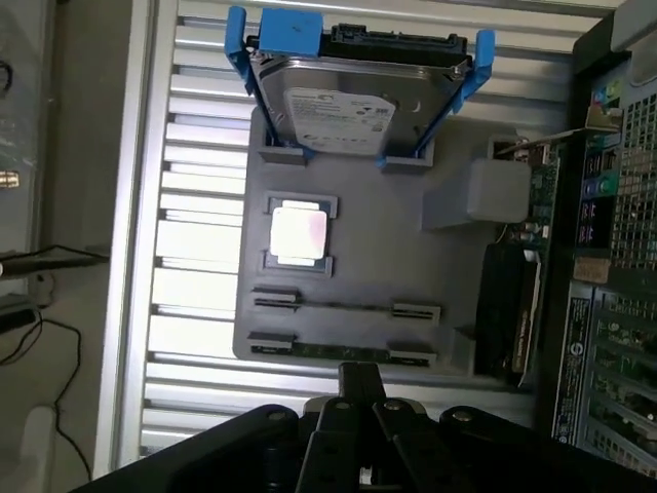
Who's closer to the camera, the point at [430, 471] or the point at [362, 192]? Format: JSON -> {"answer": "point at [430, 471]"}
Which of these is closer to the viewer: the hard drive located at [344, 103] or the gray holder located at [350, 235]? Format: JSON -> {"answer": "hard drive"}
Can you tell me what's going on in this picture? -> A robot's gripper is above a gray fixture holding computer parts, including a hard drive in a blue bracket, a processor and memory sticks, next to an open-looking computer case.
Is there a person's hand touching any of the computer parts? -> No, no hand is visible.
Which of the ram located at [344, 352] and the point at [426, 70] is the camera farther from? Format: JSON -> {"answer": "ram located at [344, 352]"}
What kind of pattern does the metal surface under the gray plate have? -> Parallel ridges or slats
